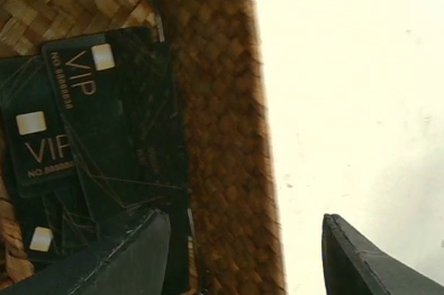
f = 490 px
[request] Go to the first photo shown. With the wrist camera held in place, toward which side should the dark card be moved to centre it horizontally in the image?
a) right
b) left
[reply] a)
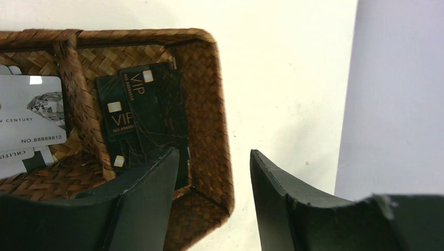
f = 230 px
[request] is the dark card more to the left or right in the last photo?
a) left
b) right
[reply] a)
